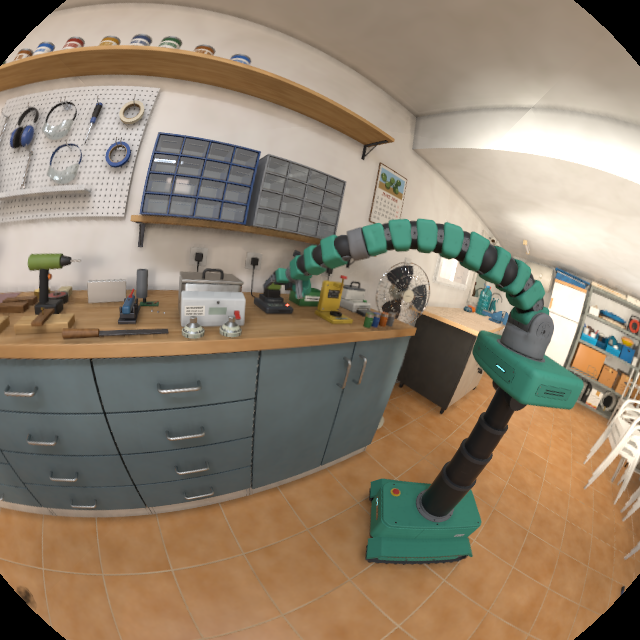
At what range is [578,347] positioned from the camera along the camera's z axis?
2351 millimetres

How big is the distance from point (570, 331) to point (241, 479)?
14.683 feet

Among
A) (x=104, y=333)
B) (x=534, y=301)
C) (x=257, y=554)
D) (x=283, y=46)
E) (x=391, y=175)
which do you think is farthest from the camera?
(x=391, y=175)

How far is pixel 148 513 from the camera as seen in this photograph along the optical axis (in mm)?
660

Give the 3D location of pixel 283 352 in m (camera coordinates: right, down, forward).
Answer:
(-0.116, 0.104, 0.775)

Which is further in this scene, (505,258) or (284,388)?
(284,388)

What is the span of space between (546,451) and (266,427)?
8.349 ft

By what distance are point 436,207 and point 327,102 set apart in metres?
1.450

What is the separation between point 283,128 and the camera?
3.229 ft

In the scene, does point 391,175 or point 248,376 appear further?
point 391,175

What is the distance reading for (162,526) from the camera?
0.639 meters

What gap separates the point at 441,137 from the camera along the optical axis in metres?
1.280

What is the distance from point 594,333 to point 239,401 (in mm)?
5096

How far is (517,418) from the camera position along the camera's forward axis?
1.940 m

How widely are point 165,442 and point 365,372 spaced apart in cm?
85.1

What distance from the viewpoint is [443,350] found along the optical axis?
194.4cm

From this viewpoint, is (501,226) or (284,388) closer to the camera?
(284,388)

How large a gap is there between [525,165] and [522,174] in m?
0.152

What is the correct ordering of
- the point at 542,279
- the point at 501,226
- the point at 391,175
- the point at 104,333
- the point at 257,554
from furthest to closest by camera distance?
the point at 542,279 → the point at 501,226 → the point at 391,175 → the point at 257,554 → the point at 104,333

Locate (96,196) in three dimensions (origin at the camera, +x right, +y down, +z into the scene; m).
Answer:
(-0.920, -0.508, 0.620)

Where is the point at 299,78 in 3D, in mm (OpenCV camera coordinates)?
(-113, -1328, 885)

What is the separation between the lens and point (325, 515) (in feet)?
3.066

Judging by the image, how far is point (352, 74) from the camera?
101.1 centimetres
